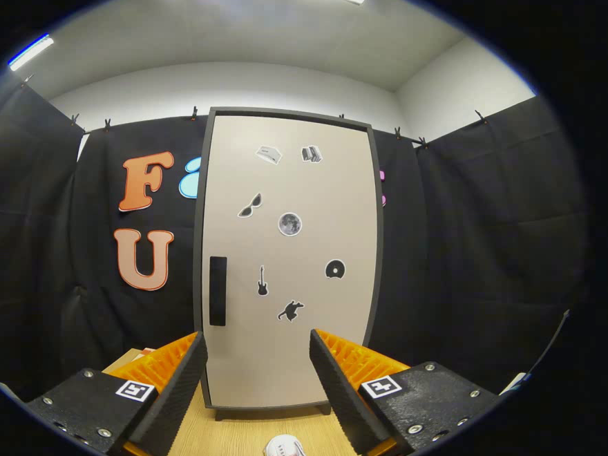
[INFO] the spot at pixel (387,174) rearward offset from the spot at pixel (195,192): 0.246 metres
[INFO] the spot at pixel (391,147) z distance from camera: 1.180 metres
[INFO] depth at the spot at pixel (302,296): 0.406 metres
[INFO] true distance the spot at pixel (387,174) to the spot at pixel (195,192): 0.966 metres
[INFO] farther target (the spot at pixel (166,131), the spot at pixel (293,116)): The spot at pixel (166,131)
[INFO] camera range to the spot at pixel (184,202): 0.875 metres
